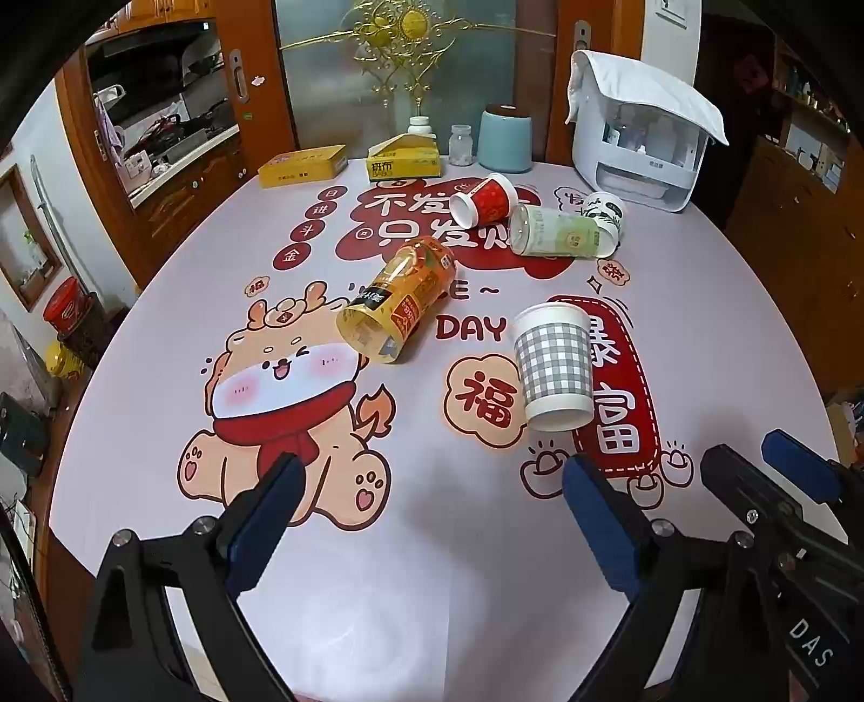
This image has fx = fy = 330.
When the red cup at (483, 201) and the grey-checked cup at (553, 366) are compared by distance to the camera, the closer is the grey-checked cup.
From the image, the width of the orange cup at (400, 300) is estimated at 2.2 in.
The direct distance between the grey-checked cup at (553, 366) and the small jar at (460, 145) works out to 21.7 in.
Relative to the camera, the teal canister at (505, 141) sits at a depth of 20.2 in.
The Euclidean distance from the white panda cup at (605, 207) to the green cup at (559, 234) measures 4.2 in.
